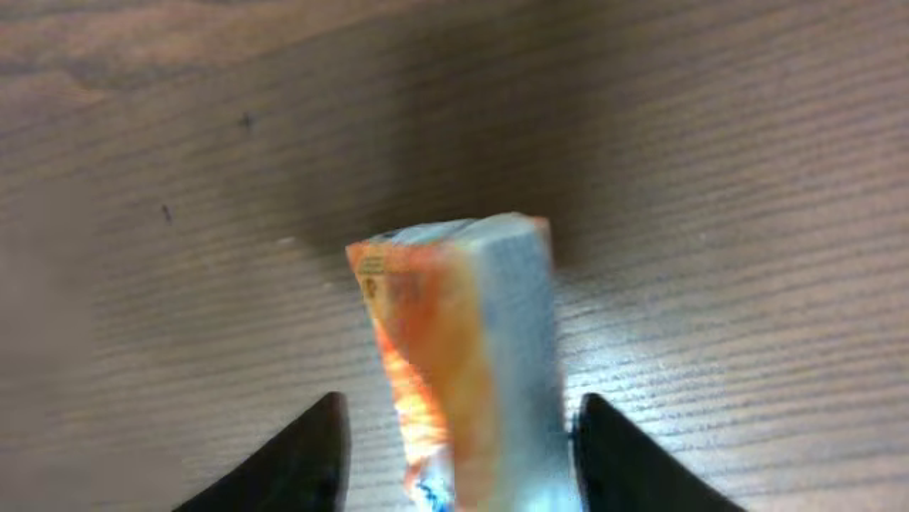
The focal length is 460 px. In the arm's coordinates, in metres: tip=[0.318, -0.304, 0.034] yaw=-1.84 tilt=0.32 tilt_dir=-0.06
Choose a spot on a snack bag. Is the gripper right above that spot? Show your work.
Snack bag: pixel (485, 467)
Where the gripper would land: (453, 419)
Gap right in the picture ≈ 0.007 m
Gap up in the picture ≈ -0.002 m
Picture right, in the arm's axes = (cos(yaw), sin(yaw)) = (cos(-1.84), sin(-1.84)) = (-0.266, -0.964)
Picture up, in the arm's axes = (-sin(yaw), cos(yaw)) = (0.964, -0.266)
Move = gap right × picture right + gap up × picture up = 0.007 × (-0.266, -0.964) + (-0.002) × (0.964, -0.266) = (-0.004, -0.006) m
New position = tip + move = (0.318, -0.304) + (-0.004, -0.006) = (0.314, -0.310) m
Length of the move = √((-0.004)² + (-0.006)²) = 0.007 m
Lined up (within 0.02 m)? 0.007 < 0.02, so yes
